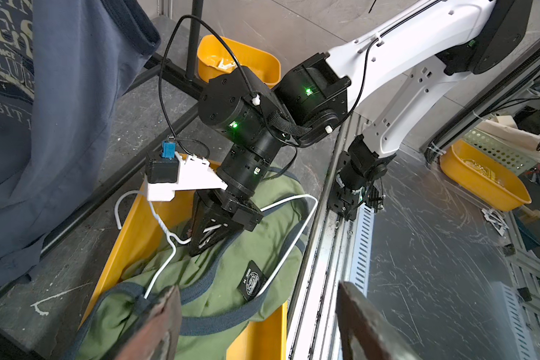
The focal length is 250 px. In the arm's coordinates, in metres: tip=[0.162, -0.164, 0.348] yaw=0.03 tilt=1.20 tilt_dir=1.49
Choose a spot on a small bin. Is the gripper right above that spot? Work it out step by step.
Small bin: at (257, 350)
Going straight down, the gripper lands at: (202, 357)
Offset right in the image ≈ 0.088 m
Offset up in the image ≈ 0.016 m
Image right, in the arm's axes = (cos(yaw), sin(yaw)) = (cos(0.03), sin(0.03)) = (1.000, 0.030)
Image up, in the arm's axes = (-sin(yaw), cos(yaw)) = (-0.030, 1.000)
Move = offset right × image right + offset up × image up = 0.088 × (1.000, 0.030) + 0.016 × (-0.030, 1.000) = (0.088, 0.019) m
Goal = tip + move = (0.162, -0.164) + (0.088, 0.019) = (0.250, -0.145) m
Length of the move = √(0.088² + 0.019²) = 0.090 m
Lined up (within 0.02 m)? 0.090 ≥ 0.02, so no
